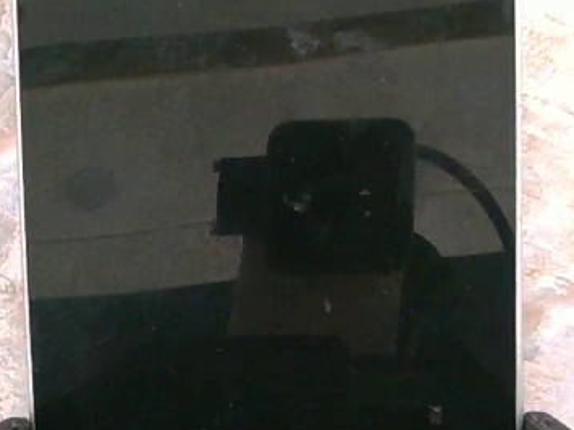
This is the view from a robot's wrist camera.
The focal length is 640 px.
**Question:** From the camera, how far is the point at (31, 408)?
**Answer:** About 0.089 m.

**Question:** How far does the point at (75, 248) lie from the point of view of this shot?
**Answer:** About 0.088 m.

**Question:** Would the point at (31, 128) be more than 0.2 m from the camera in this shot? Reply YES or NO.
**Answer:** NO.

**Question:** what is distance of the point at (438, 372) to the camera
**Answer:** About 0.088 m.

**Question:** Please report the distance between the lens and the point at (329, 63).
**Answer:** About 0.088 m.

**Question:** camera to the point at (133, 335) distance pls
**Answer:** About 0.088 m.

